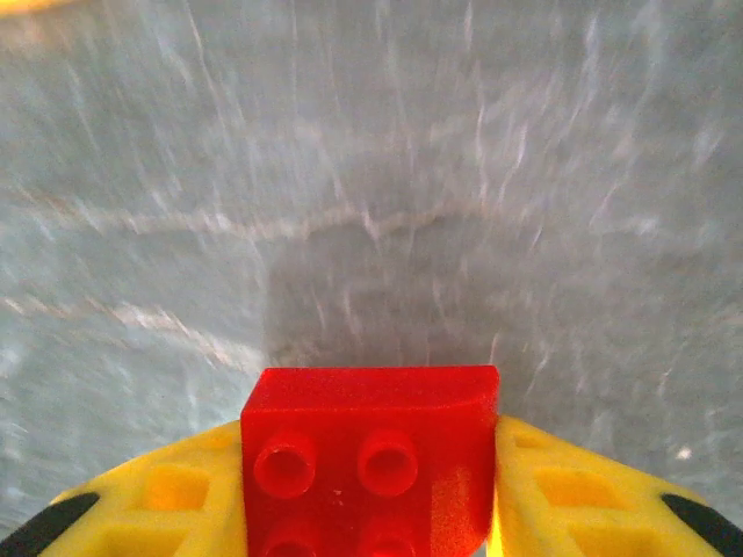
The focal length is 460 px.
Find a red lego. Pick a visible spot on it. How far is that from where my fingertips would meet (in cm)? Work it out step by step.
Where the fingertips would meet: at (378, 445), depth ≈ 9.3 cm
Red lego: at (369, 463), depth ≈ 7.4 cm
Forward = object depth - fingertip depth = 7.4 - 9.3 = -1.9 cm
Right of the fingertips ≈ -0.1 cm
Down from the fingertips ≈ -0.4 cm
Straight-line distance = √(forward² + right² + down²) = √((-1.9)² + (-0.1)² + (-0.4)²) = 1.9 cm
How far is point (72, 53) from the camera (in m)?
0.107
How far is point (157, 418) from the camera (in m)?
0.115
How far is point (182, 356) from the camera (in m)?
0.113
